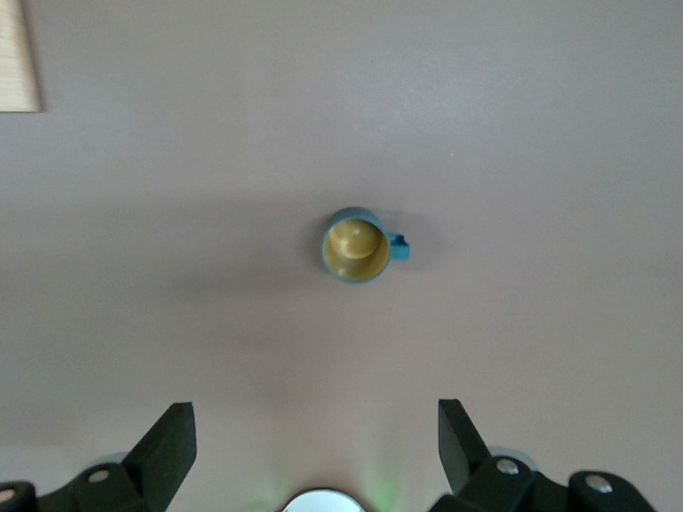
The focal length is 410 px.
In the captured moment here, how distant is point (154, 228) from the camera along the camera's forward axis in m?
0.578

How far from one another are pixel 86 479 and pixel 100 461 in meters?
0.733

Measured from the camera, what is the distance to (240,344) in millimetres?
620

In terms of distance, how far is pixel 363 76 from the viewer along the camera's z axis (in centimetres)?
51.8

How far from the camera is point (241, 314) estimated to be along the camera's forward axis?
60.7cm

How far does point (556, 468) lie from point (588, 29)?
25.22 inches

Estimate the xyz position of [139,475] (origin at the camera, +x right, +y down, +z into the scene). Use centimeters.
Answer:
(-5.7, 6.0, 11.3)

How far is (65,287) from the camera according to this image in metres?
0.605

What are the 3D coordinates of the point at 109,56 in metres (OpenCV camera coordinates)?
(-0.300, -0.258, 0.522)

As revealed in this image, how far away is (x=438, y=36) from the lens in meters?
0.503

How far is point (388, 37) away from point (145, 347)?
55.6 centimetres

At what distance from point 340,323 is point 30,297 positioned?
1.527ft

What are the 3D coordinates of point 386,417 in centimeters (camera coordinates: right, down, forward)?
(6.7, 25.1, 64.5)

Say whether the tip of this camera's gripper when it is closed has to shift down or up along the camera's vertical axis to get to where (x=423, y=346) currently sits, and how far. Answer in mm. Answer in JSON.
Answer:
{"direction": "down", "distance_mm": 71}

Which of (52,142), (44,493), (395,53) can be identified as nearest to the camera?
(395,53)

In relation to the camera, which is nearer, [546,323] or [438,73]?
[438,73]

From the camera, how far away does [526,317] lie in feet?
1.950

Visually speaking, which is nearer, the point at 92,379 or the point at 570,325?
the point at 570,325

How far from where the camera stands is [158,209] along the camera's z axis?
571 millimetres

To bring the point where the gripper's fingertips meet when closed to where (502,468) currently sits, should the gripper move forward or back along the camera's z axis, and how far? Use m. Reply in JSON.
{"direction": "back", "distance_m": 0.061}

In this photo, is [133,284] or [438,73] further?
[133,284]

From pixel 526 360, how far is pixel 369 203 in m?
0.332

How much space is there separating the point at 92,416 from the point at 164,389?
13.7 cm

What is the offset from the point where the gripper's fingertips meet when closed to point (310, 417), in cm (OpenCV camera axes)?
(-4.3, 19.2, 48.5)

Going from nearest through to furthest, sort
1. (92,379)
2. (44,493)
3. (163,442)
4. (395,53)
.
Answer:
(163,442) → (395,53) → (92,379) → (44,493)

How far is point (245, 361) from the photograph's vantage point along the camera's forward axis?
62.7cm

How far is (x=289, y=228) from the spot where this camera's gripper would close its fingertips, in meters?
0.425
